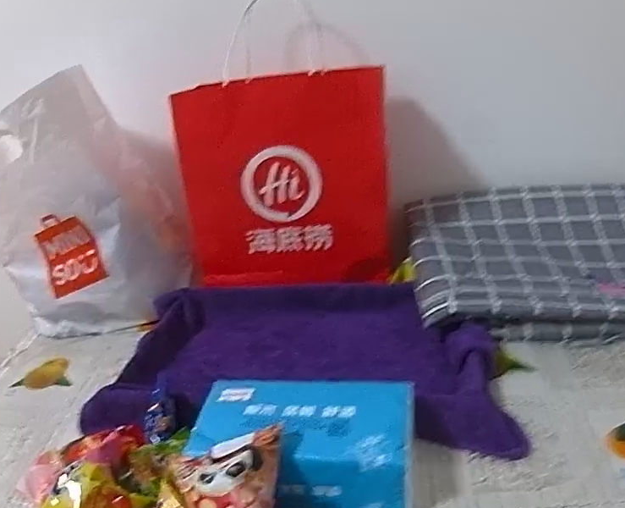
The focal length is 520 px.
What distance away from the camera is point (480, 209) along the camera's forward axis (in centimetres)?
63.7

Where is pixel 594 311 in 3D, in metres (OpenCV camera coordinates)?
(0.284, 0.049, 0.471)

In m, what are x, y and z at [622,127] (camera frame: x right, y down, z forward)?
(0.411, -0.196, 0.616)

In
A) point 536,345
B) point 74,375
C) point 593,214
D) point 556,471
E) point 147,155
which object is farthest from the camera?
point 147,155

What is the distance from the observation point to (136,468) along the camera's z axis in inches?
13.04

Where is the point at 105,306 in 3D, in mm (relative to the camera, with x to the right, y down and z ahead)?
(-258, 54, 611)

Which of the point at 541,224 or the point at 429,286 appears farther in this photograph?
the point at 541,224

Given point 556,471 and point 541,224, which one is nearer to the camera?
point 556,471

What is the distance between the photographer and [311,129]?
0.54m

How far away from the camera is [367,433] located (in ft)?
1.05

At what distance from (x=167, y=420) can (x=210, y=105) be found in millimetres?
327

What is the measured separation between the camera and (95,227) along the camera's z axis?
0.57 metres

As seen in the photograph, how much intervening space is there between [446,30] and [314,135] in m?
0.24

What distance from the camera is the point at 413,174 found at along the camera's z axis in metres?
0.68

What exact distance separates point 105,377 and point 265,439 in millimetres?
307

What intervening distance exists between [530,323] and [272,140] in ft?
1.08

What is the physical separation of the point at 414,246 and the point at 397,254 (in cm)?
8.0

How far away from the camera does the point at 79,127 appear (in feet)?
1.74

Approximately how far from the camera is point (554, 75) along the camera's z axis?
609 mm

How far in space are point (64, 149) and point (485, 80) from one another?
0.51m

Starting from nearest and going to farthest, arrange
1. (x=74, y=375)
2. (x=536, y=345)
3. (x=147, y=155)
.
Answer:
(x=536, y=345) → (x=74, y=375) → (x=147, y=155)

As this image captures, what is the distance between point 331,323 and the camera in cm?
56.9

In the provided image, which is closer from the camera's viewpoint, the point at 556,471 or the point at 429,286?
the point at 556,471
